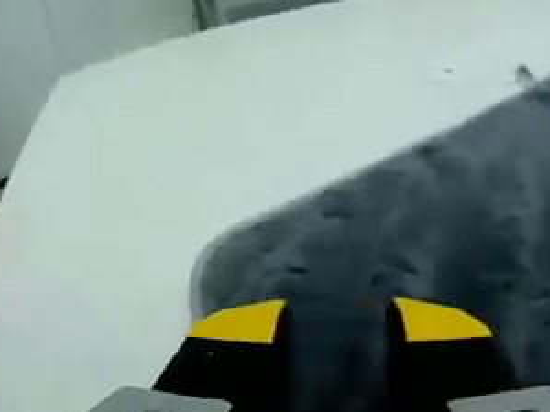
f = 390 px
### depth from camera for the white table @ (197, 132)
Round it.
14 inches

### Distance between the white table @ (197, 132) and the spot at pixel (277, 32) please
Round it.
16 inches

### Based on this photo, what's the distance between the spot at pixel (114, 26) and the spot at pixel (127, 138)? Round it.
84 inches

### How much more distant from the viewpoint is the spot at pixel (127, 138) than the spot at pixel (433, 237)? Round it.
7 inches

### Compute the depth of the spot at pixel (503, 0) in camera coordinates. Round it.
27 inches

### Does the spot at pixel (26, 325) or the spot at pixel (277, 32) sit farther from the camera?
the spot at pixel (277, 32)

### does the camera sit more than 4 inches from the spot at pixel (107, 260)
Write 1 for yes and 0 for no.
1

